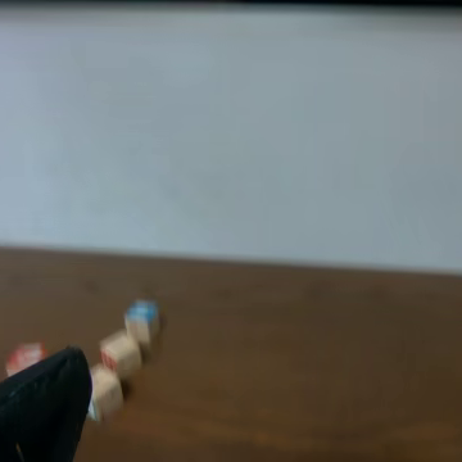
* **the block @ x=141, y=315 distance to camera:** 19.4 inches
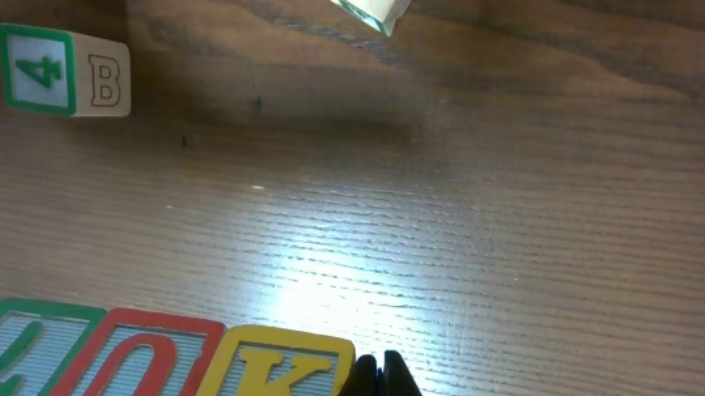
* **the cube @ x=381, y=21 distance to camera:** 5.3 inches
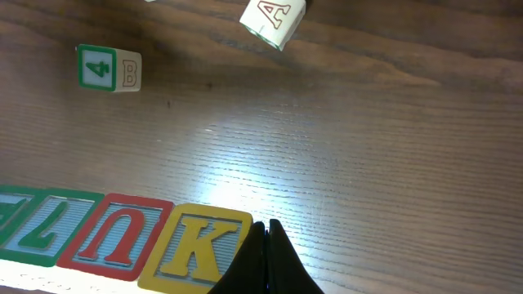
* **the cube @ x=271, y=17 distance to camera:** 6.3 inches
